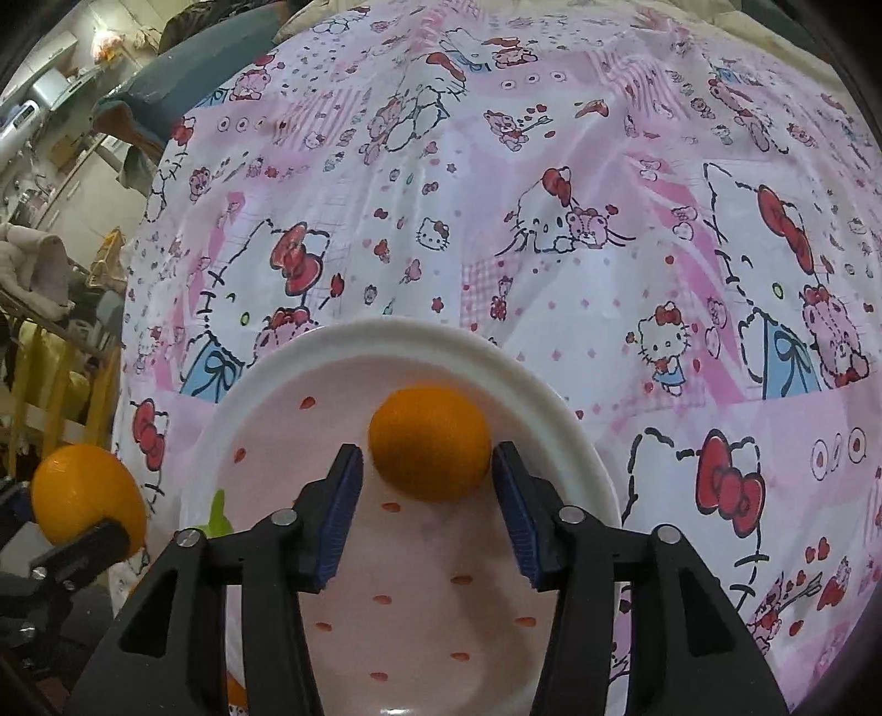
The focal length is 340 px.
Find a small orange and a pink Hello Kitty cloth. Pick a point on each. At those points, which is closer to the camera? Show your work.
Small orange: at (427, 436), depth ≈ 10.8 cm
Pink Hello Kitty cloth: at (629, 200), depth ≈ 14.3 cm
Depths: 10.8 < 14.3
Closer: small orange
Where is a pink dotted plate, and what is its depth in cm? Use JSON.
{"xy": [427, 622], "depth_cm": 11.2}
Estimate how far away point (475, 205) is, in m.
0.17
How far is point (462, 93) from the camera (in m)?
0.19
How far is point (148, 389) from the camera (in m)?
0.18
